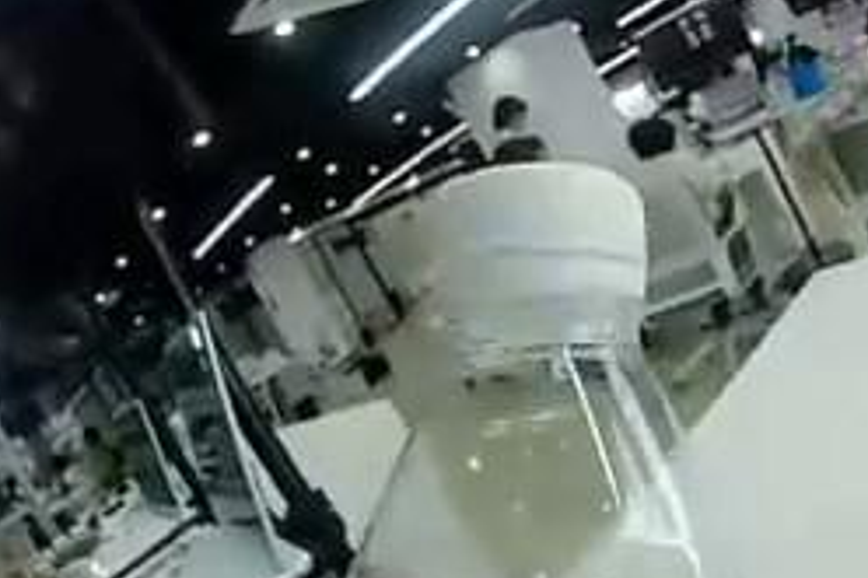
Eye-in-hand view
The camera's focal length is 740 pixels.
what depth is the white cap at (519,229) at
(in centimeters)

roughly 9.8 centimeters

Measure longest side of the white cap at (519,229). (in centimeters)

roughly 3.0 centimeters

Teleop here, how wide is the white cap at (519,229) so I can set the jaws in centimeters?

roughly 1.8 centimeters

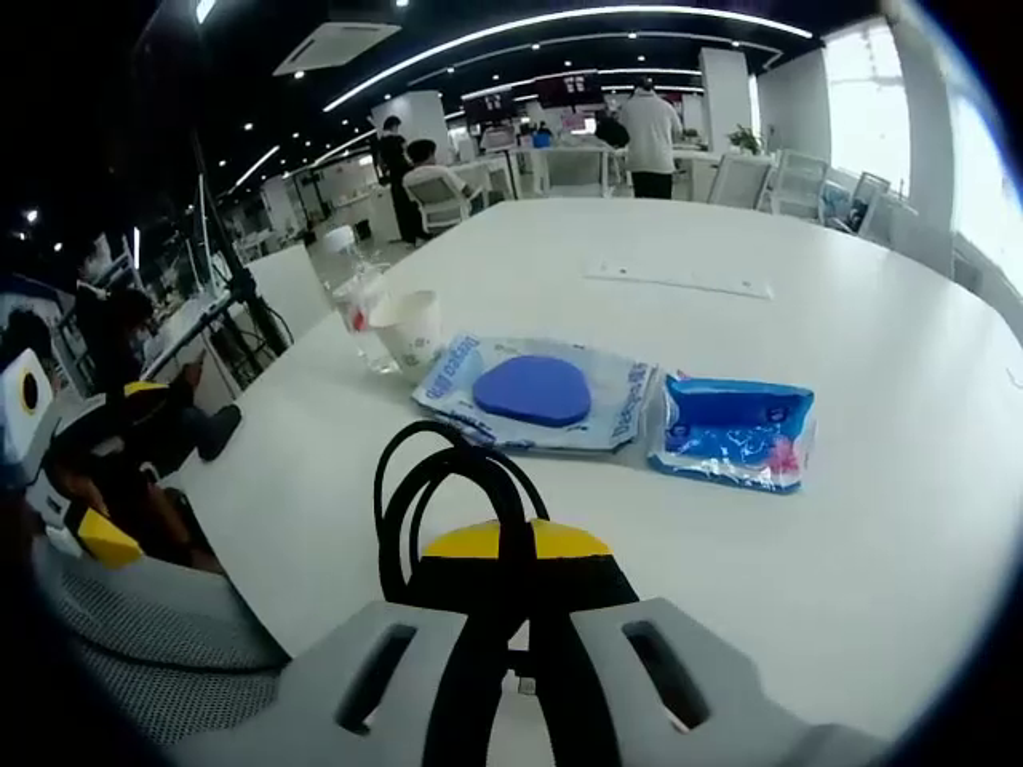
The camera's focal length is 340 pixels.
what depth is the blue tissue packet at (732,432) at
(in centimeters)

roughly 22.7 centimeters

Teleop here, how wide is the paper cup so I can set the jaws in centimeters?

roughly 6.4 centimeters

